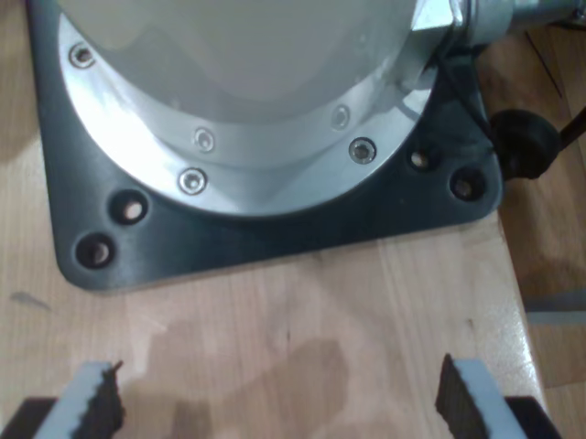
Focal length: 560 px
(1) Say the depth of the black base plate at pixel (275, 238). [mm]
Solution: Around 184 mm.
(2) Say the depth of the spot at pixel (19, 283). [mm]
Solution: Around 182 mm.
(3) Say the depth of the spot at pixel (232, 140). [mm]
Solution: Around 153 mm.
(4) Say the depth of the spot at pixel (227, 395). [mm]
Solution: Around 179 mm.
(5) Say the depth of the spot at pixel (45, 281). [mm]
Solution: Around 183 mm.
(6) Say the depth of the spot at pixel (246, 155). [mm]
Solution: Around 163 mm.
